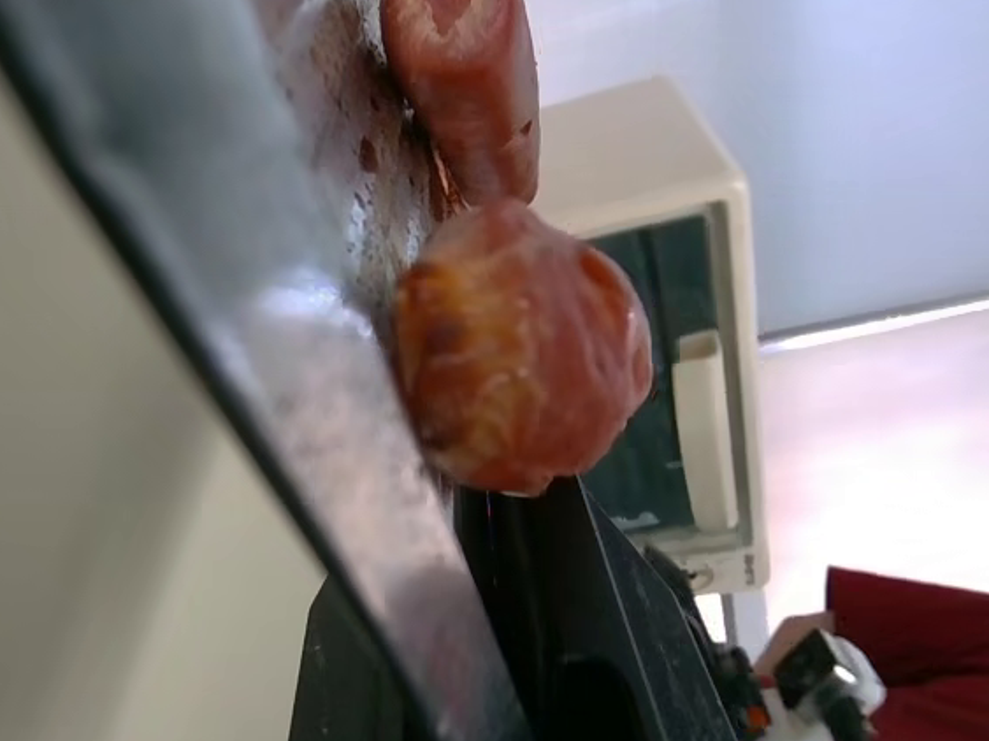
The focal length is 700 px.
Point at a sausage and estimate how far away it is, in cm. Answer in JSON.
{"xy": [538, 394], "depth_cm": 5.9}
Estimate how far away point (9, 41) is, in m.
0.035
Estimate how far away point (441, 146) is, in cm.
8.7
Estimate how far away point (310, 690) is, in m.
0.063
